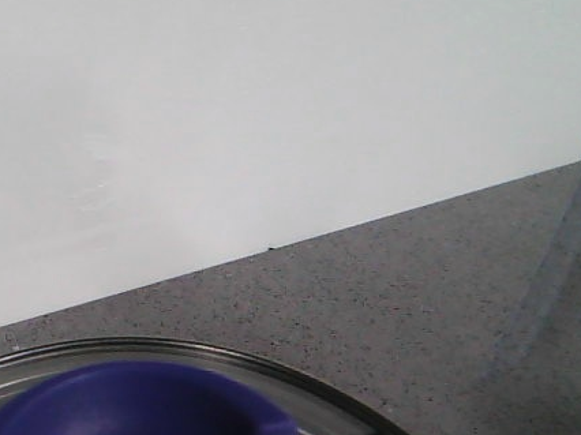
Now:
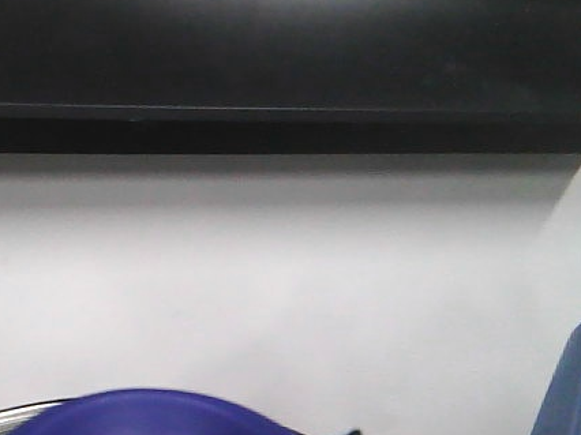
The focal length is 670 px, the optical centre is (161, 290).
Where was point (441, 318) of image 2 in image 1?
[145, 11]
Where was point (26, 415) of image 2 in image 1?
moved
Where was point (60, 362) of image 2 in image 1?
out of view
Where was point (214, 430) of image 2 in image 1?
moved
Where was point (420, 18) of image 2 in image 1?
out of view
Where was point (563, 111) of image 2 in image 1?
out of view
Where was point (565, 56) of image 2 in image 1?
out of view
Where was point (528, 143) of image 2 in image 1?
out of view
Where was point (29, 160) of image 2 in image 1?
out of view
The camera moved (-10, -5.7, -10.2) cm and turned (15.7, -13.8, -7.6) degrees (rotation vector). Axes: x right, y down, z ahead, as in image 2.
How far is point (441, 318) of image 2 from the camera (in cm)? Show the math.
In image 1: (145, 11)
Lens distortion: small
Without the rotation = (145, 11) rotated by (-15.7, 13.8, 7.6) degrees = (329, 215)
Shift in x = 329 − 441 = -112 px
Pixels from centre = 329 − 161 = 168 px
Depth = (focal length × move right − pixels from centre × move ahead) ÷ shift = (670 × (-10) − 168 × (-10.2)) ÷ (-112) = (-6700 − (-1713.6)) ÷ (-112) = -4986.4 ÷ (-112) = 44.5 cm
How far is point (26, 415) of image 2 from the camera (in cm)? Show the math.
In image 1: it moved, so can't triangulate
Depth by eye ≈ 16.9 cm
